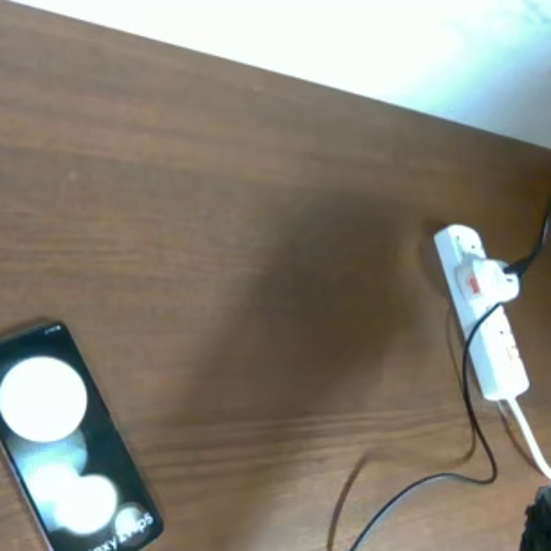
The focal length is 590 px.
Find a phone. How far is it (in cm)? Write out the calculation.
Position in the image: (38, 393)
Edge pixels: (14, 475), (113, 429)
Apparent span = √((113 - 14)² + (475 - 429)²) = 109 px
Actual span ≈ 6.8 cm
Depth = focal length × actual span / apparent span = 590 × 6.8 / 109 = 36.8 cm
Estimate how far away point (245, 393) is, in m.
0.479
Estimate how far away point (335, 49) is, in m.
0.647
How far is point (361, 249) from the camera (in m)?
0.625
